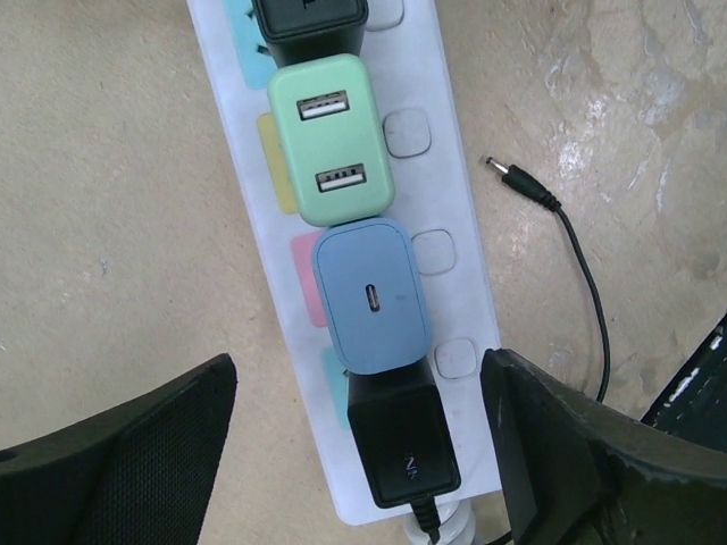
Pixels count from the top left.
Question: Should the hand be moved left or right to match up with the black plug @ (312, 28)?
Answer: left

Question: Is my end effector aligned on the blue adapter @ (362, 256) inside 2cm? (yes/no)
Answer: no

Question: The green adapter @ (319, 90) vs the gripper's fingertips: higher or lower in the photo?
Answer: In the photo, the green adapter @ (319, 90) appears higher than the gripper's fingertips.

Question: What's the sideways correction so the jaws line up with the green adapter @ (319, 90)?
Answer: Roughly 1.0cm to the left for the green adapter @ (319, 90).

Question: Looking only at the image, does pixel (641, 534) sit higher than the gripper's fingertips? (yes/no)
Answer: No.

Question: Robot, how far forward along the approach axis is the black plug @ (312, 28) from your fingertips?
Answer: 3.8cm forward.

